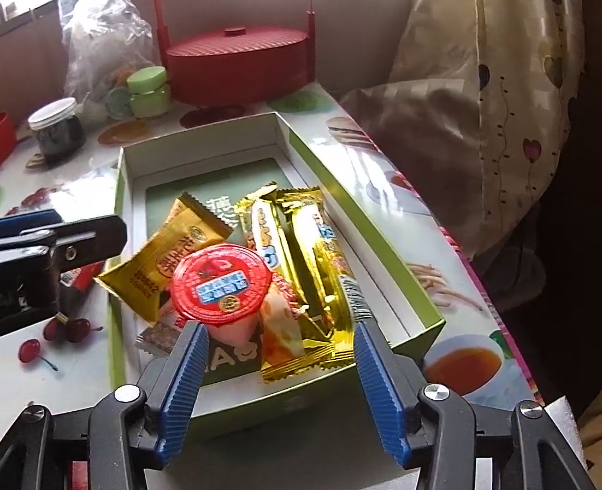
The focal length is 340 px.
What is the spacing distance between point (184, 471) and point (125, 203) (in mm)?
193

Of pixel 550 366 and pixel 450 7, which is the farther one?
pixel 550 366

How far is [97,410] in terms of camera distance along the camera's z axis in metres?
0.06

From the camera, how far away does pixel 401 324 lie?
177mm

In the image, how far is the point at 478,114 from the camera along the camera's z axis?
474 millimetres

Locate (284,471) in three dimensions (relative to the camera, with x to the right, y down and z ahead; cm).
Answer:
(-0.6, 10.2, 12.6)

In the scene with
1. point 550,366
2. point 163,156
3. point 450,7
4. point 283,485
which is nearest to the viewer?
point 283,485

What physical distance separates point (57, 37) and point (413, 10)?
69.7cm

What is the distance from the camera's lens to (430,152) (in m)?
0.53

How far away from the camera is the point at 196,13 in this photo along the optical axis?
47.3cm

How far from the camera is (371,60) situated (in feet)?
2.03

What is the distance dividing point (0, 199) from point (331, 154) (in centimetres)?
38.9

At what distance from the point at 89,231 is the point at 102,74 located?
39.2 centimetres

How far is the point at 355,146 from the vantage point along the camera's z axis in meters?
0.32

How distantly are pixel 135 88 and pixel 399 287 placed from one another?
38.4cm

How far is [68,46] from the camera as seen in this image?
0.37 m

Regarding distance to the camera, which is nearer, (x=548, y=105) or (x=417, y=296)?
(x=417, y=296)

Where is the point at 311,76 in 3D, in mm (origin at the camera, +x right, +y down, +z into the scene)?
(19, -253, 463)

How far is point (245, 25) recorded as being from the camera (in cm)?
51.4

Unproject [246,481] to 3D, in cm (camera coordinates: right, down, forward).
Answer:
(-2.2, 10.6, 12.2)

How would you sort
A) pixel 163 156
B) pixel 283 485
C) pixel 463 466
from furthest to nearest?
1. pixel 163 156
2. pixel 283 485
3. pixel 463 466

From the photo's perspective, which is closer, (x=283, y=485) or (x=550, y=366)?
(x=283, y=485)

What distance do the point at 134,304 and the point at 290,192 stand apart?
0.430 feet
